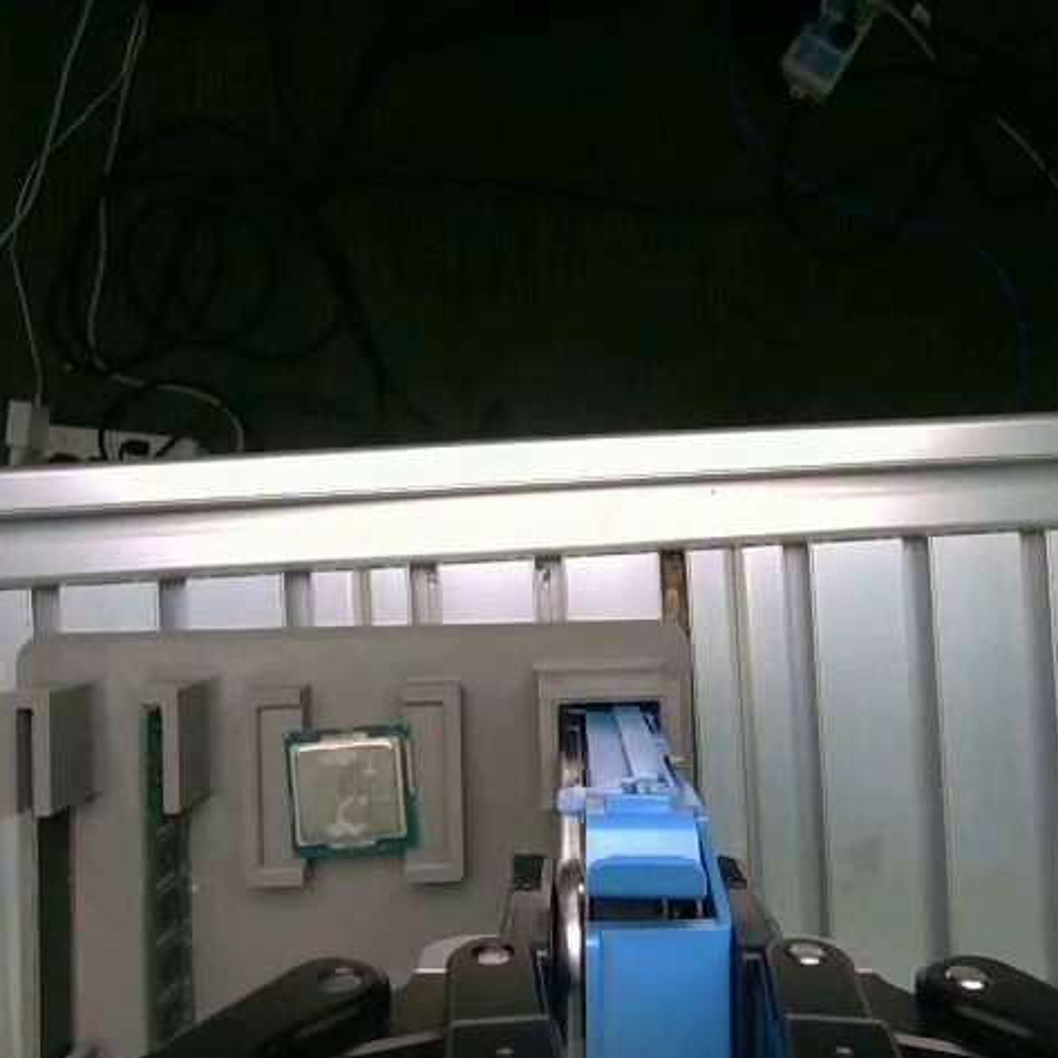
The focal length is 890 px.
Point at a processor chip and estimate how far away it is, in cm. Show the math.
Pixel: (345, 788)
Edge pixels: (346, 729), (357, 852)
Apparent size = √((357 - 346)² + (852 - 729)²) = 123 px
True size ≈ 3.6 cm
Depth = focal length × true size / apparent size = 890 × 3.6 / 123 = 26.0 cm
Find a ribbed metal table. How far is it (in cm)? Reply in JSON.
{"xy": [989, 674], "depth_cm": 28.9}
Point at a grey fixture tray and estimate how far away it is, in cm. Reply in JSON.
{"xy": [477, 658], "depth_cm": 27.3}
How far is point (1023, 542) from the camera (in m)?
0.29
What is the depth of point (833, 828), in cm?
28.6
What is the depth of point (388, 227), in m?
1.11
